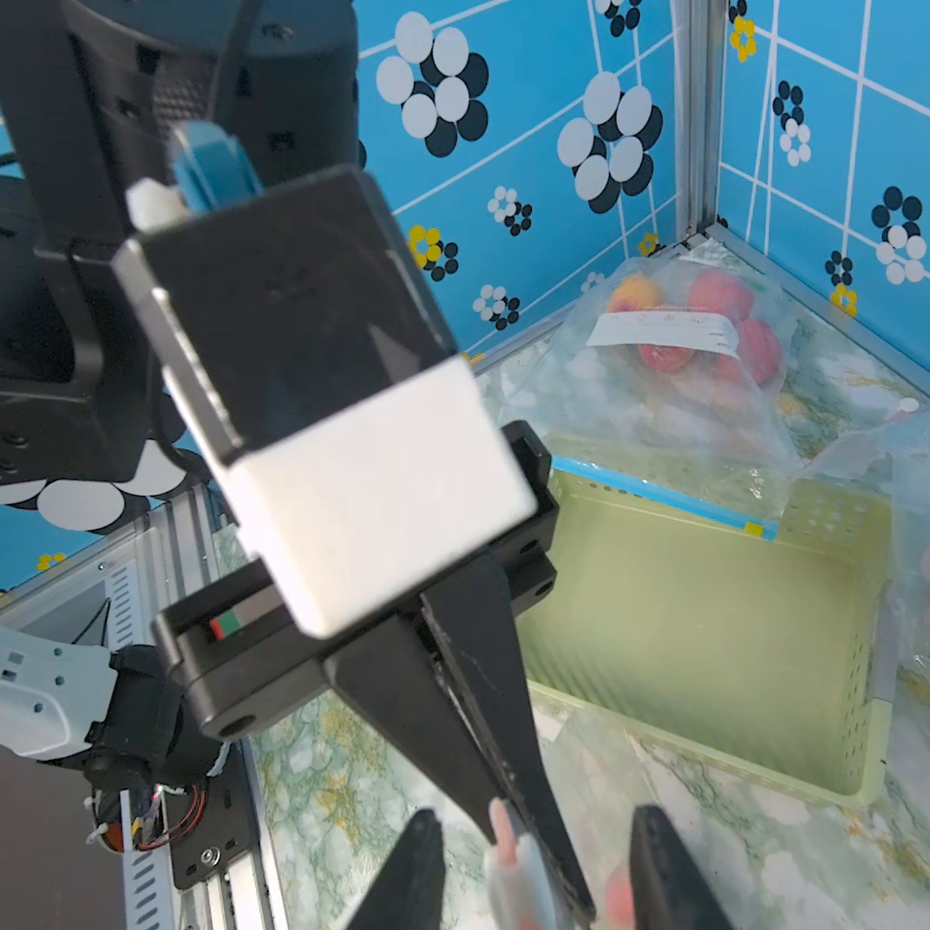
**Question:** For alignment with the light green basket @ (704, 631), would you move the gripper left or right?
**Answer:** right

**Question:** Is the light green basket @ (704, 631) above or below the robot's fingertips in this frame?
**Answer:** above

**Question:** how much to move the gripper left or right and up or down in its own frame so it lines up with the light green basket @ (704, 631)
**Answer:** 15.3 centimetres right, 21.9 centimetres down

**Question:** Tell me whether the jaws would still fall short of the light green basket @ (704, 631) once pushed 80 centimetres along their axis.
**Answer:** no

